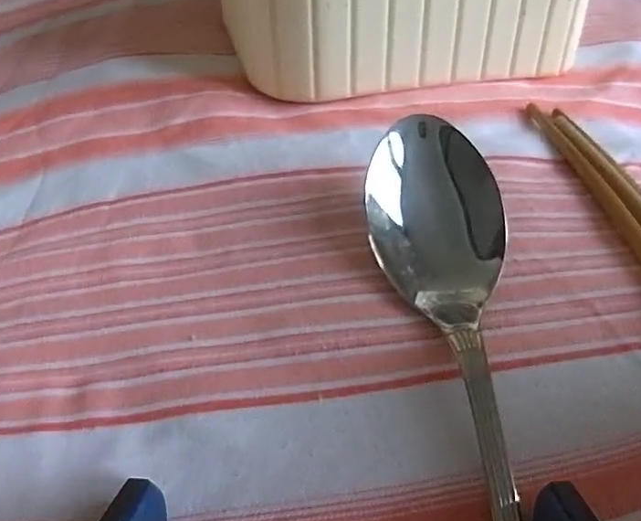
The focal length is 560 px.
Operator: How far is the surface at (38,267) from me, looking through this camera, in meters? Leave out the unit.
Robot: 0.163
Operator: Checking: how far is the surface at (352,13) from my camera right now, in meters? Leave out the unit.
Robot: 0.196
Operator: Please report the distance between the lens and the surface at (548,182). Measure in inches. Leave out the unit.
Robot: 7.2
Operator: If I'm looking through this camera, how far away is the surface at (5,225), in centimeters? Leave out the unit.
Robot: 17.8
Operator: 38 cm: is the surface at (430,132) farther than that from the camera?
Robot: No
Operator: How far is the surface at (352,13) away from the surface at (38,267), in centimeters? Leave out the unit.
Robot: 14.0
